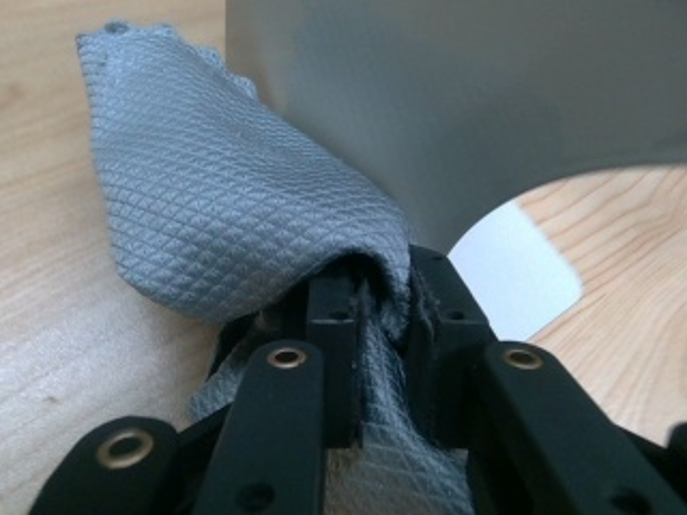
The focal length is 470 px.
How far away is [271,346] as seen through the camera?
0.074 metres

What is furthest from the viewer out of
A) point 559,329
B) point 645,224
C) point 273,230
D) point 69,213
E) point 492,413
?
point 645,224

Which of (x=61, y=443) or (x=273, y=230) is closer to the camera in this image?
(x=273, y=230)

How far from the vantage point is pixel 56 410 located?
0.394 ft

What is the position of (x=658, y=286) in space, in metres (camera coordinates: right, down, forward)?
(0.130, 0.012, 0.195)

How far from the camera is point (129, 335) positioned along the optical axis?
0.440ft

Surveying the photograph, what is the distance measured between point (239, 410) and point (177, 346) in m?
0.084

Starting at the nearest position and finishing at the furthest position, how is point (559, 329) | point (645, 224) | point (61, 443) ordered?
point (61, 443) < point (559, 329) < point (645, 224)

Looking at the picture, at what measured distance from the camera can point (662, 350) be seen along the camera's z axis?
17.9cm

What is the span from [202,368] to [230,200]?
6.6 centimetres

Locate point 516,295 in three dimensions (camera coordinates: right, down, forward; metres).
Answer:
(0.064, 0.014, 0.175)

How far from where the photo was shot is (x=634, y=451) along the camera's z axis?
53 mm

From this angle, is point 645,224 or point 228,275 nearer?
point 228,275

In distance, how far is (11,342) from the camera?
4.92 inches

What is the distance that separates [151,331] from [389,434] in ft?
0.279

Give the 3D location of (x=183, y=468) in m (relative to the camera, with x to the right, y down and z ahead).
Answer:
(-0.021, 0.028, 0.060)

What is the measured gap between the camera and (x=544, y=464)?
2.06 inches

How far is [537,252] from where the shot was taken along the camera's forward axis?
188 millimetres

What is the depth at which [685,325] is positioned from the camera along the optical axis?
188 millimetres

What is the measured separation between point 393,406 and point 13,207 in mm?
135

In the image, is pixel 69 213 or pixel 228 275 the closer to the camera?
pixel 228 275

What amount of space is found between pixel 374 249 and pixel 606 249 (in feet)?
0.489
